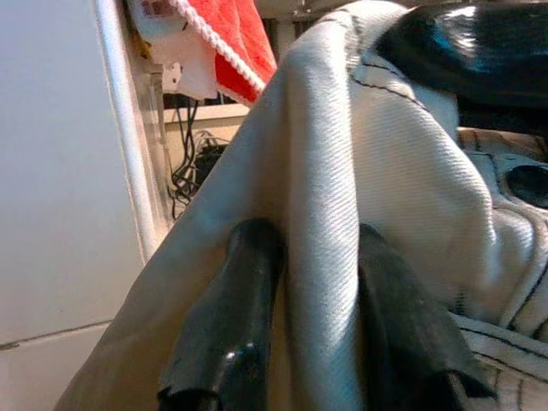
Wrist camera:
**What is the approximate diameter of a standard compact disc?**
A standard compact disc is approximately 12 centimetres in diameter.

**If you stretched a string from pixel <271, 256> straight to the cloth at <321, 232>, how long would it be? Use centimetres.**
approximately 1.3 centimetres

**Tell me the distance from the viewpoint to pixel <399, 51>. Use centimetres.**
approximately 9.2 centimetres

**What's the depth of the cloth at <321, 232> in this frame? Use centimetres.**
approximately 7.3 centimetres

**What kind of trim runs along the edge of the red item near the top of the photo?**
A white, twisted, rope-like trim

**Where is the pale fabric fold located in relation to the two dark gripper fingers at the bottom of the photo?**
The pale fabric fold is between the two dark gripper fingers.

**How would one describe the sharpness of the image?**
The image is somewhat soft and grainy, although the main shapes remain clear.

